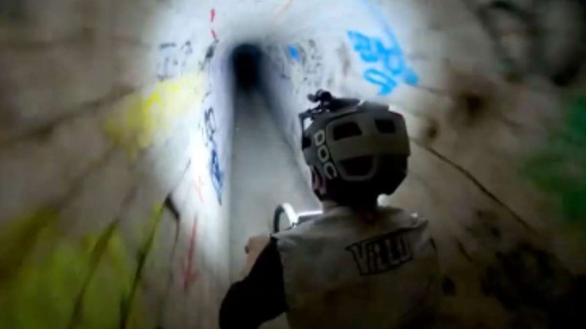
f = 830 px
**What distance is the helmet at pixel x=353, y=148 from the camera at?
a. 3.6 metres
b. 0.4 metres
c. 0.8 metres
d. 1.7 metres**
d. 1.7 metres

**Would a 0.4 metres slot accommodate the helmet at pixel x=353, y=148 widthwise?
a. No
b. Yes**
b. Yes

